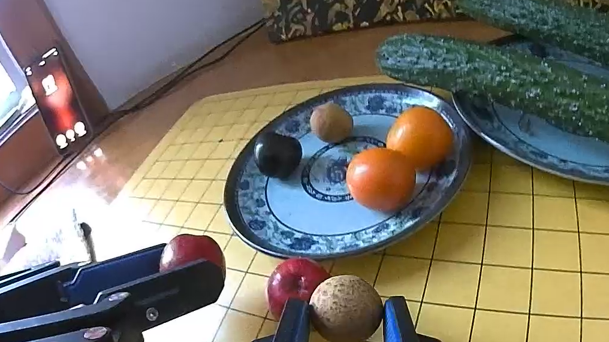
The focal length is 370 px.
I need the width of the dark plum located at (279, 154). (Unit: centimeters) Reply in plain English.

The span of the dark plum located at (279, 154) from edge to edge is 3 centimeters.

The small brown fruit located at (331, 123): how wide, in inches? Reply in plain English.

From the image, the width of the small brown fruit located at (331, 123) is estimated at 1 inch.

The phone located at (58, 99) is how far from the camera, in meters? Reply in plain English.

The depth of the phone located at (58, 99) is 0.40 meters.

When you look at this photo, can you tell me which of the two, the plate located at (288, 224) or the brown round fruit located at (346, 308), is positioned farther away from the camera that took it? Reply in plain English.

Between the plate located at (288, 224) and the brown round fruit located at (346, 308), the object deeper in the scene is the plate.

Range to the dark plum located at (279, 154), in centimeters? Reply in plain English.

The dark plum located at (279, 154) appears at a camera distance of 21 centimeters.

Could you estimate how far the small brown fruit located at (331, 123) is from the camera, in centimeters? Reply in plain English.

The small brown fruit located at (331, 123) sits 22 centimeters from the camera.

